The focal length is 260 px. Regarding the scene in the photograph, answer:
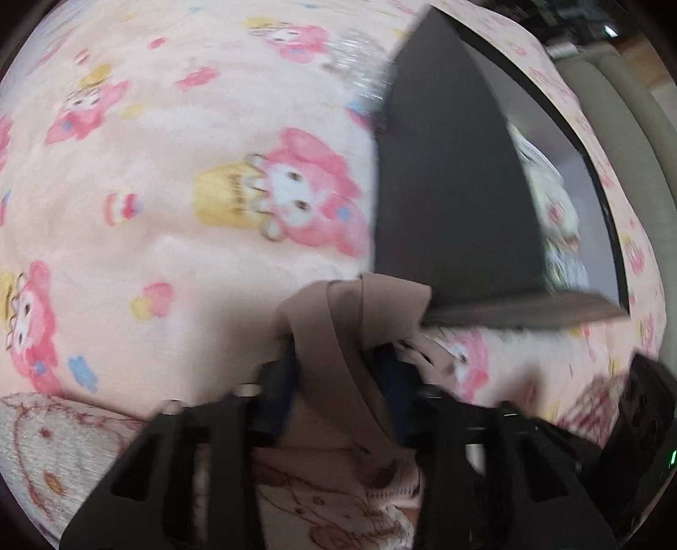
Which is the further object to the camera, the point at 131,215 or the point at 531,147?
the point at 531,147

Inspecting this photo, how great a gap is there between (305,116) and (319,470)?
222 mm

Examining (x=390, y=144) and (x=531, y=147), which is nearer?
(x=390, y=144)

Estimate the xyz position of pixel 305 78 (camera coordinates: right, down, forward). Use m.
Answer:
(-0.024, -0.158, 0.162)

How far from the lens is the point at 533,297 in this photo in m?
0.063

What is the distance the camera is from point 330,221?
147mm

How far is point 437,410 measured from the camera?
0.064 meters

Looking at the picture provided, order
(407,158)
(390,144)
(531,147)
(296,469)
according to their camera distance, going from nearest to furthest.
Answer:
1. (296,469)
2. (407,158)
3. (390,144)
4. (531,147)

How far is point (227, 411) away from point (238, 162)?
0.128m

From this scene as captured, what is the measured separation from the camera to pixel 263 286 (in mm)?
125

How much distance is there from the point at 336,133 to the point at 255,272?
0.365 ft

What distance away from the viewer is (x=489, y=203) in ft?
0.262

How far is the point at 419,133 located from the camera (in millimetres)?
127

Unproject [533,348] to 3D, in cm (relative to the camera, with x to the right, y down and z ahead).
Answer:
(18.4, 6.7, 18.4)

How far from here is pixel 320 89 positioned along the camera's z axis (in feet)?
0.539

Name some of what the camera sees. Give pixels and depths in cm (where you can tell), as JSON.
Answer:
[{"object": "pink fleece blanket", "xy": [177, 236], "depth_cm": 11.5}, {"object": "paler blanket", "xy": [46, 440]}]

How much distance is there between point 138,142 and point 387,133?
0.559 ft

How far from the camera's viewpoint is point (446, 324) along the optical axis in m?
0.147
